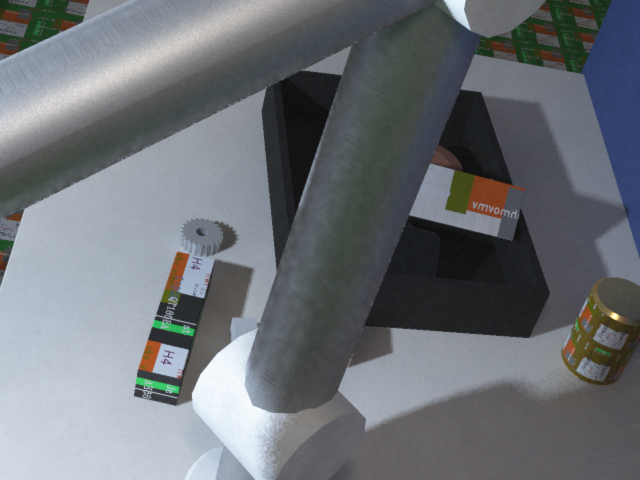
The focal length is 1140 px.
Query: Out of the box near [174, 329] and the spot at pixel [62, 4], which one is the farther away? Format: JSON
Result: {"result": "spot at pixel [62, 4]"}
Query: From where this photo was taken, how far away is the gear near [201, 237] (meters)? Format: JSON
Result: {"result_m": 1.35}
Query: dist the can near [604, 332] to the box near [174, 329] (meters)? Format: JSON
Result: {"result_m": 0.47}
Query: Determine whether the can near [604, 332] is positioned at a distance of less than 2.9 m from the camera. Format: JSON
Result: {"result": true}
